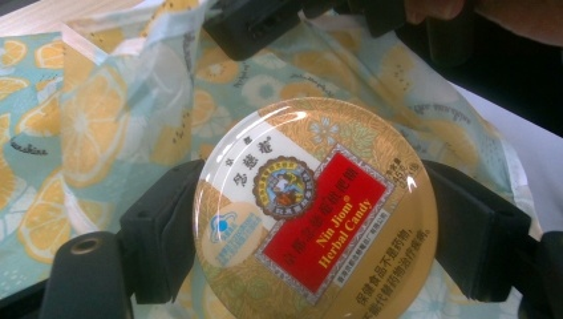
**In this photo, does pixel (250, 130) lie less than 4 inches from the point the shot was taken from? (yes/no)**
yes

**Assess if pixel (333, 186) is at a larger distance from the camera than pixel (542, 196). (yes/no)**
no

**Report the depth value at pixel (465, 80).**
13.9 inches

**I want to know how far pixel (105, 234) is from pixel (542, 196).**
14.2 inches

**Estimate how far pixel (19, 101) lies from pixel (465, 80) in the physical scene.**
18.0 inches

